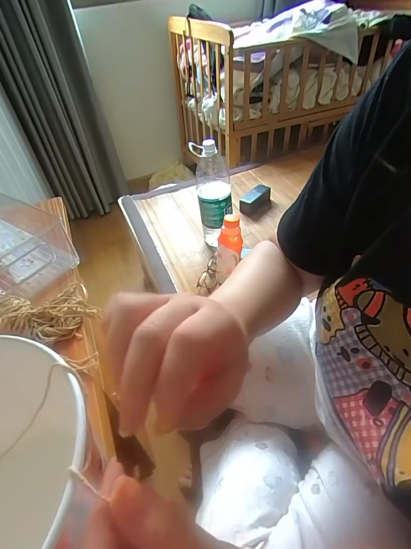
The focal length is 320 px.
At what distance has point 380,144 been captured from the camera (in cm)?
25.0

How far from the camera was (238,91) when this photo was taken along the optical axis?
128.3 centimetres

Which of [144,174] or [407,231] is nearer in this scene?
[407,231]

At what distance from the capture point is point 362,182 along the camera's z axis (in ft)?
0.887

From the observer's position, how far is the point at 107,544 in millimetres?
129

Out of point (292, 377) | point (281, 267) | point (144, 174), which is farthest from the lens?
point (144, 174)

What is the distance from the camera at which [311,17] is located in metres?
1.172

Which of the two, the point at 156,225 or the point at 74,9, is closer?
the point at 156,225

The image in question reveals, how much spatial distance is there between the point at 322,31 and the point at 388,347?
1.342 meters

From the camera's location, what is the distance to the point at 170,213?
1165 millimetres

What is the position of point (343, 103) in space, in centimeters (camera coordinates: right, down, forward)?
(63.2, -77.8, 144.2)

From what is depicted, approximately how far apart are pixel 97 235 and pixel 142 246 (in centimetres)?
76.8

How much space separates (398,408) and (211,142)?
2.377 ft

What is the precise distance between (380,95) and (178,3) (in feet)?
5.423

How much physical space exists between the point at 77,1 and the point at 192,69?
618mm

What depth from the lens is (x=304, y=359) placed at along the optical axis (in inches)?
20.28

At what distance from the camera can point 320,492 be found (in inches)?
16.05

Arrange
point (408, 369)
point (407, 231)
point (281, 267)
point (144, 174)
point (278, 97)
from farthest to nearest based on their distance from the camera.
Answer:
point (144, 174)
point (278, 97)
point (281, 267)
point (408, 369)
point (407, 231)

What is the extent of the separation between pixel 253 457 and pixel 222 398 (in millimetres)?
327

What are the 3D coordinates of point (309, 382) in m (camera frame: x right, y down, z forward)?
(0.166, 0.172, 0.503)

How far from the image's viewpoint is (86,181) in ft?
6.052

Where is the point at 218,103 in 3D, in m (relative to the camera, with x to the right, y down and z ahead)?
(0.053, -0.723, 1.334)
